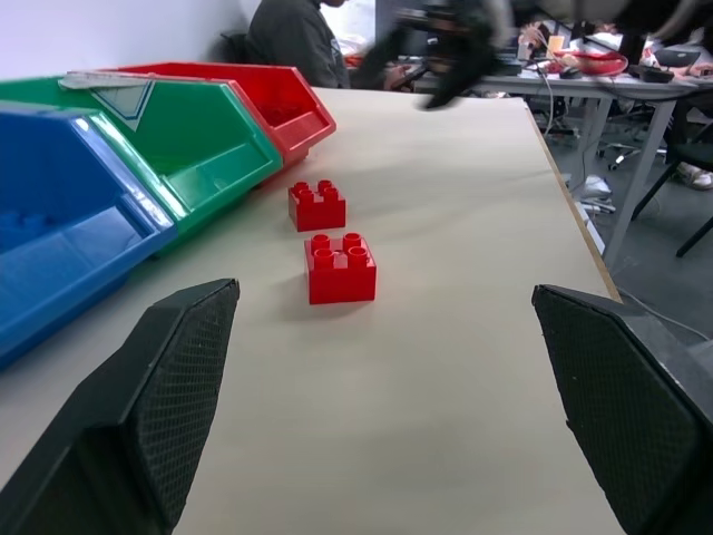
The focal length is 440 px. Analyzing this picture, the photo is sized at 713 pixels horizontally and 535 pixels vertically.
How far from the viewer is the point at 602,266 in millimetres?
250

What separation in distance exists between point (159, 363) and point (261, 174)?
0.242 m

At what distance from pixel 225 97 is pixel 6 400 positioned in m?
0.219

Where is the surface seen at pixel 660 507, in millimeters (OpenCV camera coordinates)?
(43, 34, 61)

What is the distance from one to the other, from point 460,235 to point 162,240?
174 mm

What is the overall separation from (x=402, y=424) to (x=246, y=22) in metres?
1.279

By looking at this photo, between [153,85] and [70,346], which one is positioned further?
[153,85]

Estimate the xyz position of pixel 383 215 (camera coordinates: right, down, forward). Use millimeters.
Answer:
(19, -37, 306)

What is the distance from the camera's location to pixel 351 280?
0.207 m

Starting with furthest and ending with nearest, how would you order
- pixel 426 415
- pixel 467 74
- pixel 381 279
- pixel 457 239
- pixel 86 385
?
pixel 467 74
pixel 457 239
pixel 381 279
pixel 426 415
pixel 86 385

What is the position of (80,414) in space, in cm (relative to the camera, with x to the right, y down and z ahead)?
(-3.6, 1.9, 5.7)

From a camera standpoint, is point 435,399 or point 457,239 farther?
point 457,239

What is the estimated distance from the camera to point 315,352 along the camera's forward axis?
0.182 meters

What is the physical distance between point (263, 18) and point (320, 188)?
3.475 ft

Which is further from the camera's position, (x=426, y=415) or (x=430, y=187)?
(x=430, y=187)

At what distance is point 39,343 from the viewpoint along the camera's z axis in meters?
0.179

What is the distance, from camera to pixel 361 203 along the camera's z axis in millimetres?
325

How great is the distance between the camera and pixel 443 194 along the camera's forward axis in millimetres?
342

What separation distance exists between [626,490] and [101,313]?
0.683 ft

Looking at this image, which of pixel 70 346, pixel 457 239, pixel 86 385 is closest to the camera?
pixel 86 385

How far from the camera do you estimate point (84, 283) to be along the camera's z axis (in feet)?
0.542

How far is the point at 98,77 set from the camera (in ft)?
1.009

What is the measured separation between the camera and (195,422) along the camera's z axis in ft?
0.243
